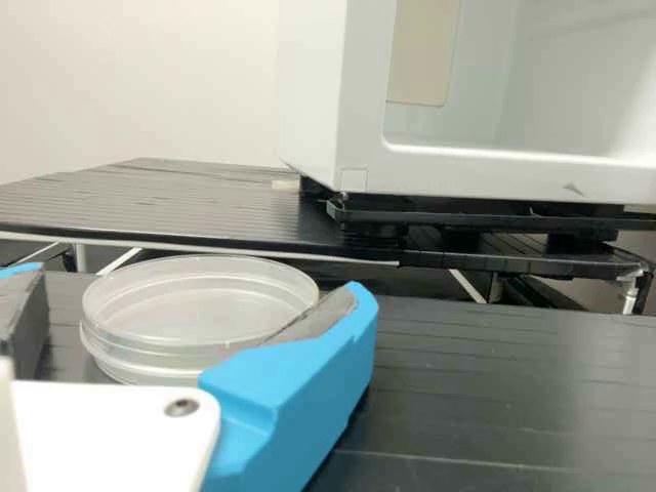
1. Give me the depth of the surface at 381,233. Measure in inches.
The camera is 13.1 in from the surface at 381,233.
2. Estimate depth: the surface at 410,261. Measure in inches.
Approximately 12.8 in.
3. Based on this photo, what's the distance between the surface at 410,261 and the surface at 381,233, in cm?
Approximately 2.9 cm.
